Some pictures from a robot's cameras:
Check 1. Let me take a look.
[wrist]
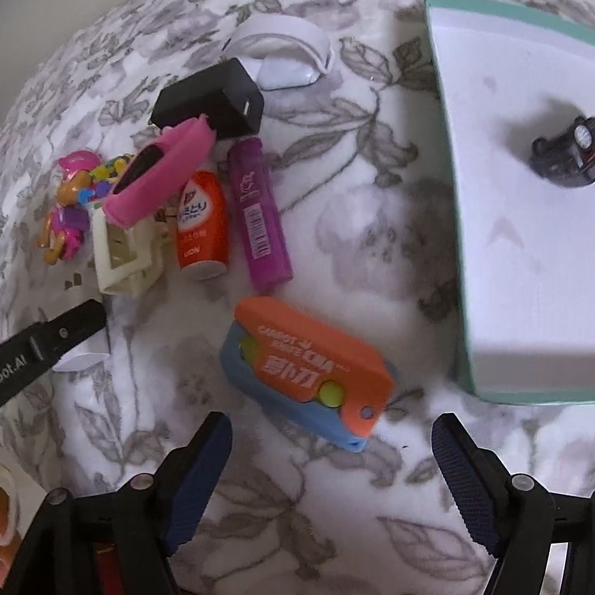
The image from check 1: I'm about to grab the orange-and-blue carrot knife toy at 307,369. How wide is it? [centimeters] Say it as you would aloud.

Four centimetres

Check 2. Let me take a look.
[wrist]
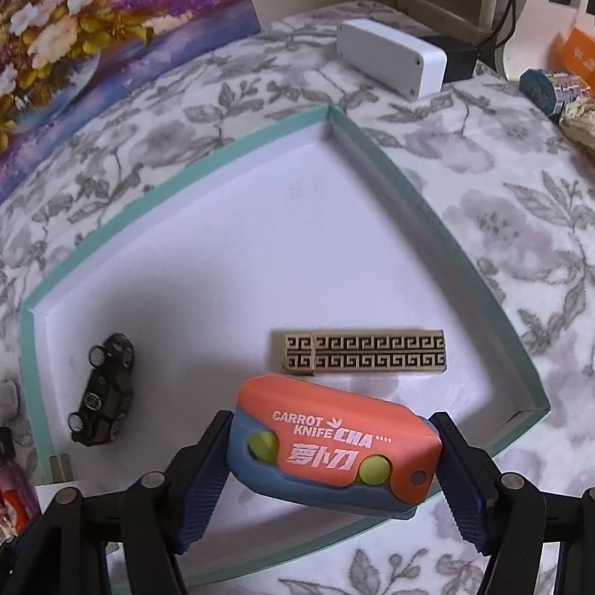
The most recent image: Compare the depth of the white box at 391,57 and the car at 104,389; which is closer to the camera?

The car

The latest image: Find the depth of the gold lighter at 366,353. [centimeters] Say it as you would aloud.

Fifteen centimetres

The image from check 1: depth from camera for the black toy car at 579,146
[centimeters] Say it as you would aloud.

Nine centimetres

